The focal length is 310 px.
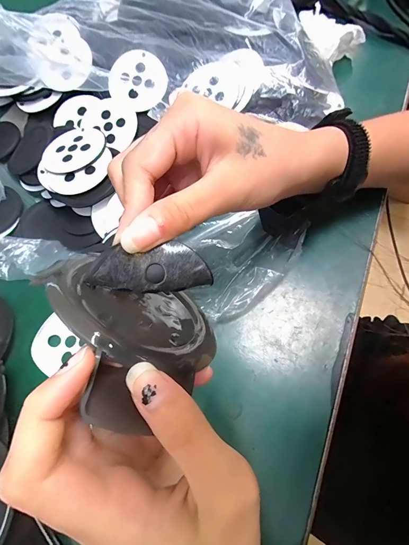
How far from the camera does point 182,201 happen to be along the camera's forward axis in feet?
0.473

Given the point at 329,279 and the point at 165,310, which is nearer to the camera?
the point at 165,310

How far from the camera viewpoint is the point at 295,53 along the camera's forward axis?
0.299 m

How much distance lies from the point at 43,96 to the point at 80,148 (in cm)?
11.3

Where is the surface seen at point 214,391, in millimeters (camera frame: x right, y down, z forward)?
(9, 99, 254)

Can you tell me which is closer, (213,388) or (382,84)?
(213,388)

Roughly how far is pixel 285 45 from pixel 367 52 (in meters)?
0.164

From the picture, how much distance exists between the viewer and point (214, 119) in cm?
14.9

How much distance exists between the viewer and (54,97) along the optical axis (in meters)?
0.337

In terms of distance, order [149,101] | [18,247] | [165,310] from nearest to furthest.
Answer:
[165,310] < [18,247] < [149,101]

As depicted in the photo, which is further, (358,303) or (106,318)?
(358,303)

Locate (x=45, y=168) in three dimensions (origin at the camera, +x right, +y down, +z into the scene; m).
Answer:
(-0.150, -0.098, 0.287)

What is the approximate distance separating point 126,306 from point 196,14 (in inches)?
13.49

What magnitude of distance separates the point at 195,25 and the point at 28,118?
20.9 cm

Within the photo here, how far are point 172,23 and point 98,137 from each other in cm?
15.8

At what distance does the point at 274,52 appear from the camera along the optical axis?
30.4 centimetres

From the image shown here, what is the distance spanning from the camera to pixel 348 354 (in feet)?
0.824

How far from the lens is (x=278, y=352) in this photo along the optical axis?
0.259 meters

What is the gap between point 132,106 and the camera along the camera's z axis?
317mm

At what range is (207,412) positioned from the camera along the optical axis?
0.247 m

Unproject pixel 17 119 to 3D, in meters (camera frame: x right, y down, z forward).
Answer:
(-0.213, -0.175, 0.348)

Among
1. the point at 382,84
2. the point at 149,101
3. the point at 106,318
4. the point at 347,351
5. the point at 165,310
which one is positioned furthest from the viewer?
the point at 382,84

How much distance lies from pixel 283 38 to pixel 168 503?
0.379 metres
